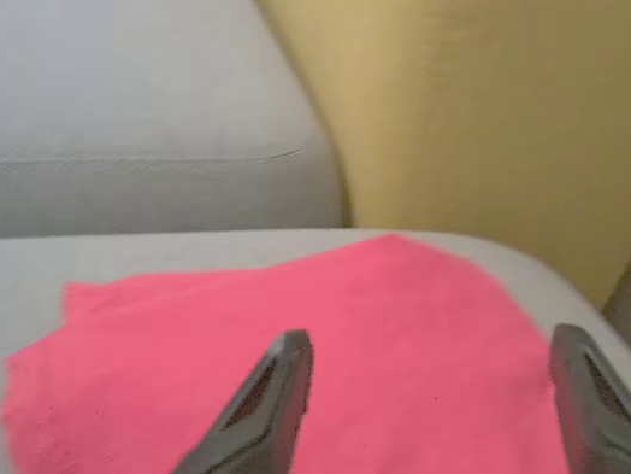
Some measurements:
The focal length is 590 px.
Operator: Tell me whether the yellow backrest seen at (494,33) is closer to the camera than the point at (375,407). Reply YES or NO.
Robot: NO.
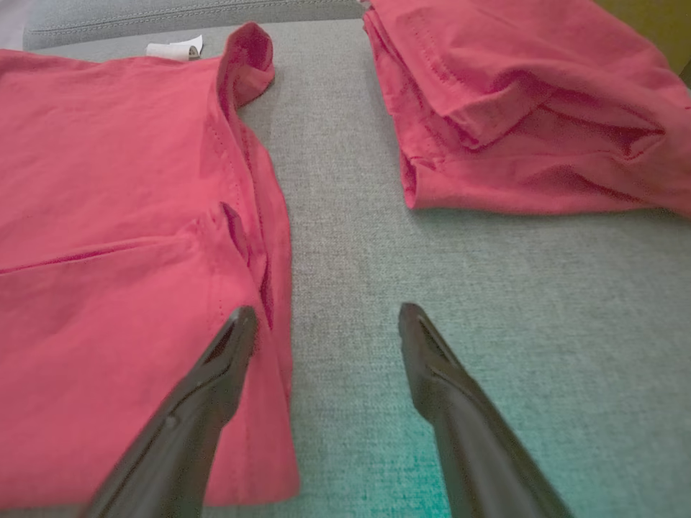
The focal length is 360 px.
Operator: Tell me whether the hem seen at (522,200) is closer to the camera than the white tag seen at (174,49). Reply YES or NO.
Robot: YES.
